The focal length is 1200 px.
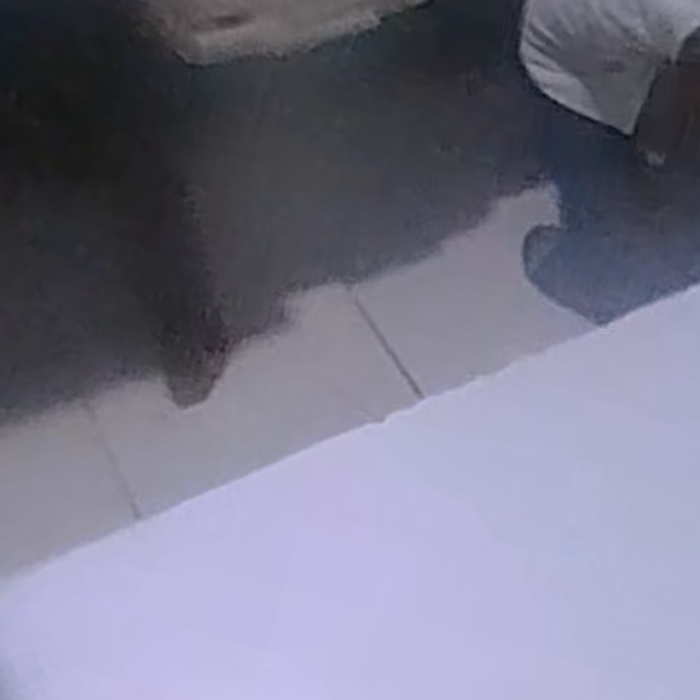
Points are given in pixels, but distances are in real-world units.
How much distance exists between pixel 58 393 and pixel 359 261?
1.783 ft

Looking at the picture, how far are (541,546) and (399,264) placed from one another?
1.302 metres

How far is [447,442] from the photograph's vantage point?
25.04 inches

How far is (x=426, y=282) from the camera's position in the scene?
1.826 meters

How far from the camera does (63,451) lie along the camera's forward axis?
5.255 ft

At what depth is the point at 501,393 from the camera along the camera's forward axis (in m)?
0.652

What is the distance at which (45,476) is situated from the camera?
1588mm

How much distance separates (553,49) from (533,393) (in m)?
0.916

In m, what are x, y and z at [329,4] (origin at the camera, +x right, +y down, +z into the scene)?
(-0.024, -0.397, 1.353)

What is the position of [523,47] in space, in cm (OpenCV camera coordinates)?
(22.4, -39.2, 152.4)

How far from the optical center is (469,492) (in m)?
0.615

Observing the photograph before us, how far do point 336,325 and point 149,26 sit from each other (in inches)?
21.86

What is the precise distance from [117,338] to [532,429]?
109.7cm

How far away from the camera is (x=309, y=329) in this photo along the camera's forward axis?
1755 millimetres

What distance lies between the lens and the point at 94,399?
162.3 cm

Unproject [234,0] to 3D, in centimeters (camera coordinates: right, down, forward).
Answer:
(-13.2, -39.8, 134.5)

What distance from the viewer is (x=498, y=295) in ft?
5.945
